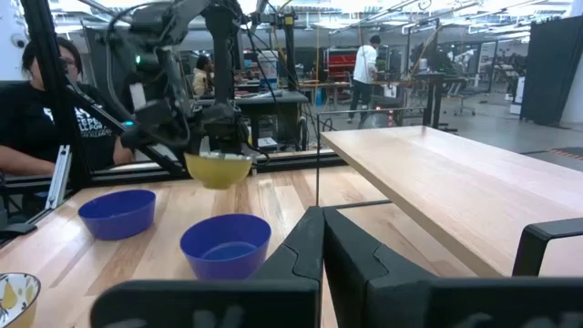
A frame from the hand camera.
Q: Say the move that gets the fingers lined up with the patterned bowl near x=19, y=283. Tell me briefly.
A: Move 295 millimetres left and 167 millimetres down to align with the patterned bowl near x=19, y=283.
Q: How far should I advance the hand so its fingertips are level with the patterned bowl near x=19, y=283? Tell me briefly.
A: Something like 147 millimetres.
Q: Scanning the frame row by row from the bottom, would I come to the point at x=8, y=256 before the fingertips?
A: Yes.
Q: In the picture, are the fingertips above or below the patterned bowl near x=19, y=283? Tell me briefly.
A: In the picture, the fingertips are above the patterned bowl near x=19, y=283.
